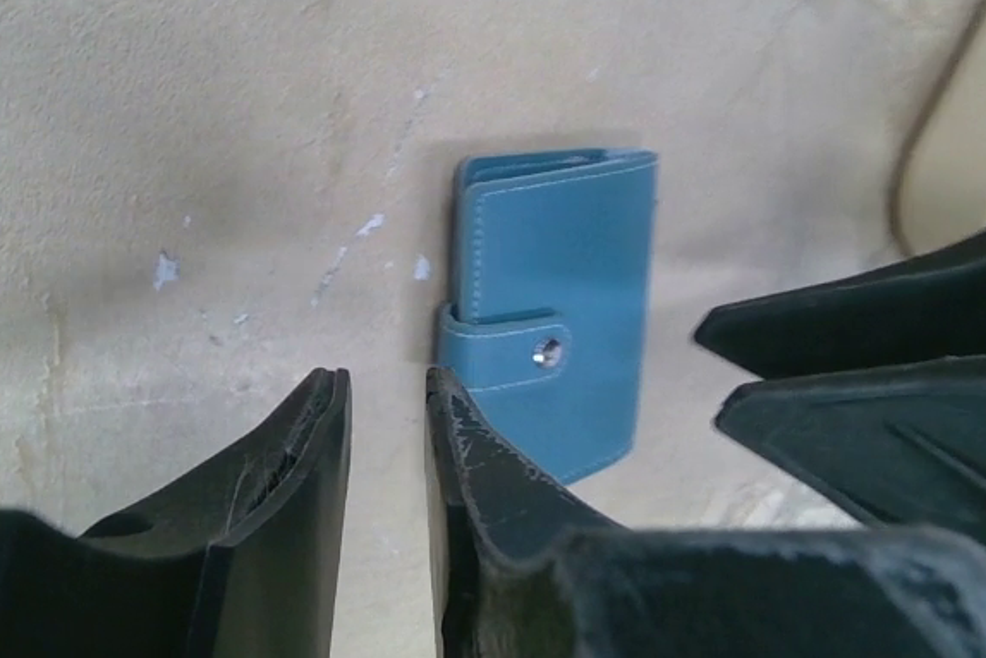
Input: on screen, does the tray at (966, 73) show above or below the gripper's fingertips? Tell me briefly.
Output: The tray at (966, 73) appears above the gripper's fingertips in the image.
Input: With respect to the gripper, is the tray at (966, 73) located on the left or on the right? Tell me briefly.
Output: Compared with the jaws, the tray at (966, 73) is off to the right.
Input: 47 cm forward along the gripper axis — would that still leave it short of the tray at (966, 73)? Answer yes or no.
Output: no
